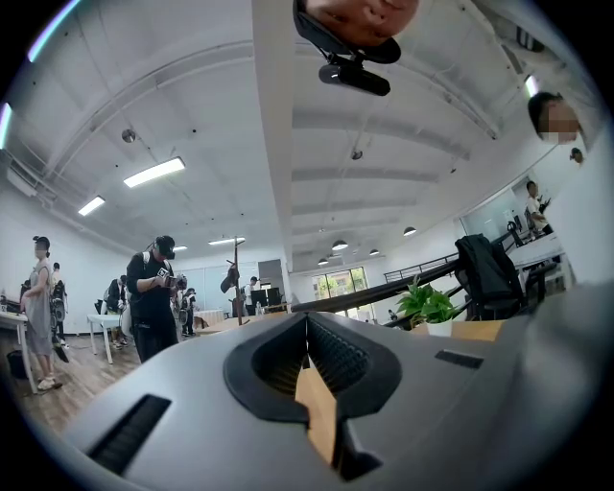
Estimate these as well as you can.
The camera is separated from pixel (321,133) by 2.5 metres.
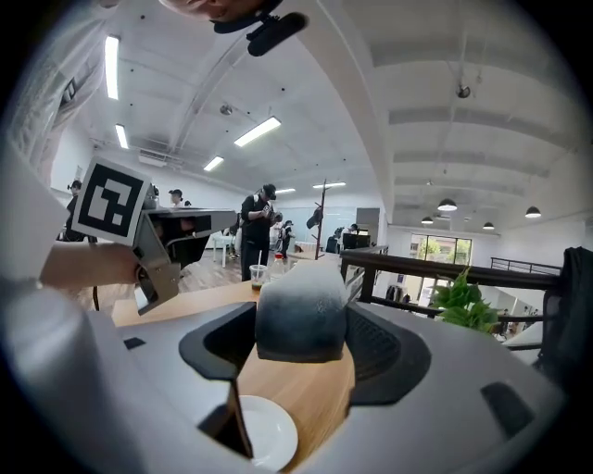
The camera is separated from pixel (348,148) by 3.7 metres.
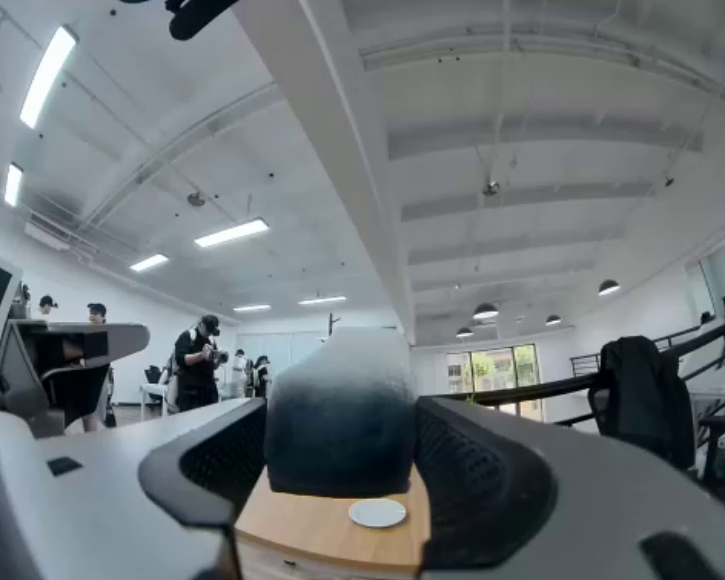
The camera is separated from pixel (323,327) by 6.8 metres.
